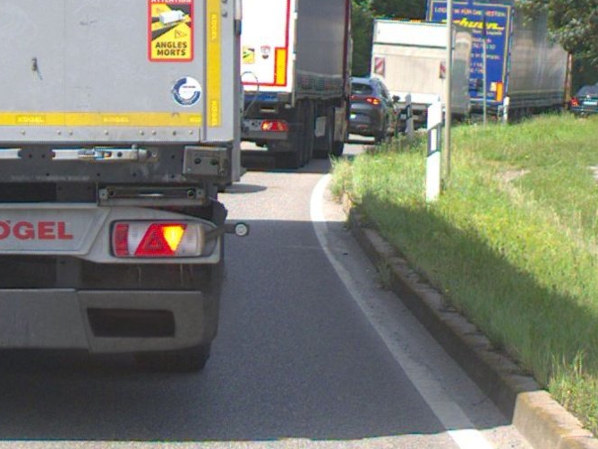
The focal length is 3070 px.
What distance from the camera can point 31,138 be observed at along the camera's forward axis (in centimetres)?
1142

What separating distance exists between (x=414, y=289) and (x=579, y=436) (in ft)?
28.2

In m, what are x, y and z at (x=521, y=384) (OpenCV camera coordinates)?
(0.94, 0.67, 13.09)

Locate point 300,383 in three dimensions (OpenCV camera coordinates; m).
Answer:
(0.00, 0.71, 14.04)

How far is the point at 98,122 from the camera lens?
11.3m

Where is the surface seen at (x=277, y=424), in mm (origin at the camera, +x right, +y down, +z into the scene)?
(-90, 797, 12412)

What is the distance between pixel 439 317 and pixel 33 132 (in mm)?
6706

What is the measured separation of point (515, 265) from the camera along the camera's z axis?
18.8 m

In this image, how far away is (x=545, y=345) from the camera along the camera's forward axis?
13.4m

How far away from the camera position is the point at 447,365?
1502 cm

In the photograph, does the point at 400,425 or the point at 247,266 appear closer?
the point at 400,425

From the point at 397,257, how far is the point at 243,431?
1096 centimetres

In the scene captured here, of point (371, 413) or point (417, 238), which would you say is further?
point (417, 238)

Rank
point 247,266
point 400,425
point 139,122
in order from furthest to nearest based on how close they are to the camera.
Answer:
point 247,266 → point 400,425 → point 139,122

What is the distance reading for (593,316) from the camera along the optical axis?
15.0 m

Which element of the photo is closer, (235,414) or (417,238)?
(235,414)

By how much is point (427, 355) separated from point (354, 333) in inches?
49.0

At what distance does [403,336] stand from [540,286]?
3.55 feet

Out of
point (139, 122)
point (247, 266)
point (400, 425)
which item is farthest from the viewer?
point (247, 266)

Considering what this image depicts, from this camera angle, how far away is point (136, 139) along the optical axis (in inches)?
453

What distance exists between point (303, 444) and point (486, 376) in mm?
2752

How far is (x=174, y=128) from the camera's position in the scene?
446 inches

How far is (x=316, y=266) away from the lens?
861 inches
